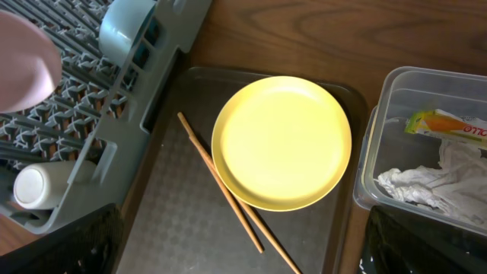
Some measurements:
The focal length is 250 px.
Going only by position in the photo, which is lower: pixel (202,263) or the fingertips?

pixel (202,263)

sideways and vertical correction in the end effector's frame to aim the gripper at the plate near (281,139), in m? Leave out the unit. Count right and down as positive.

+0.056, +0.078

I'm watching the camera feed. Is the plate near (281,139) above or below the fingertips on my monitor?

above

